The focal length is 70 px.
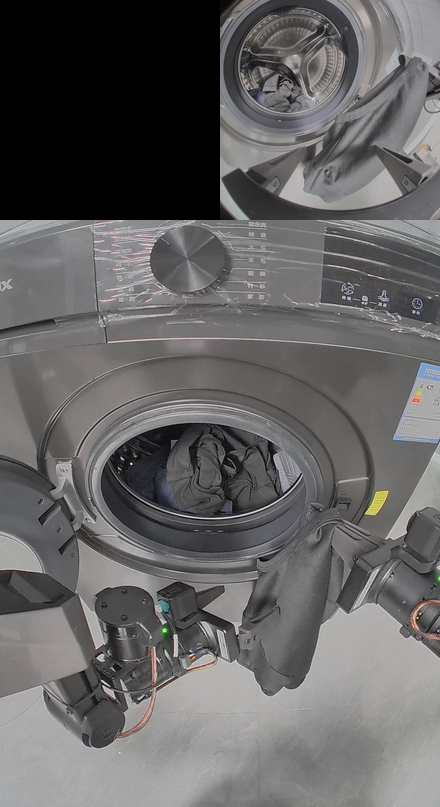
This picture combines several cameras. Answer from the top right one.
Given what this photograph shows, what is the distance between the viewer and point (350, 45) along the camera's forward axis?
0.14 m

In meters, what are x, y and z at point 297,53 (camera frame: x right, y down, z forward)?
(-0.162, -0.262, 0.288)

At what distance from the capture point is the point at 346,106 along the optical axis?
22.4 centimetres

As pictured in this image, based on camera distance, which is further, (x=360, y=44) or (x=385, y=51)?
(x=385, y=51)

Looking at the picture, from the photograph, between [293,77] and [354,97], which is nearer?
[354,97]

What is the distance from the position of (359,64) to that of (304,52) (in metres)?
0.30

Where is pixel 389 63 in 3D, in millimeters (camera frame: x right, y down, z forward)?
(208, -168, 186)

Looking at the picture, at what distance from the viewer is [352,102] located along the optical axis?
0.751 feet

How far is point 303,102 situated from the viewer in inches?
13.85

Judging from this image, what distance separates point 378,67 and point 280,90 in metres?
0.33

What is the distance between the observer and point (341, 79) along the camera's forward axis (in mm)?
222

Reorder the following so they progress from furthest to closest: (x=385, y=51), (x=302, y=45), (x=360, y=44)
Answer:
(x=302, y=45) > (x=385, y=51) > (x=360, y=44)

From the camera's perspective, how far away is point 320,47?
0.33 metres

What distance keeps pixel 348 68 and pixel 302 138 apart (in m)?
0.24

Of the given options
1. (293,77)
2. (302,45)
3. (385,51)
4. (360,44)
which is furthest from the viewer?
(293,77)

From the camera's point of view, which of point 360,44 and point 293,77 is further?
point 293,77

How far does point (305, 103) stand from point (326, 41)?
0.36 meters

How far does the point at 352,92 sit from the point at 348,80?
0.113ft

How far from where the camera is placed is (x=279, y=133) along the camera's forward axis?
0.17m

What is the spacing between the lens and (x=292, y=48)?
26.5 centimetres

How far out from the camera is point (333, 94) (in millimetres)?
244

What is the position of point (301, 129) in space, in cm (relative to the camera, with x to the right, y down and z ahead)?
(-8.0, 5.3, 20.1)

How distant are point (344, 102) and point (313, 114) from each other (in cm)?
11.1
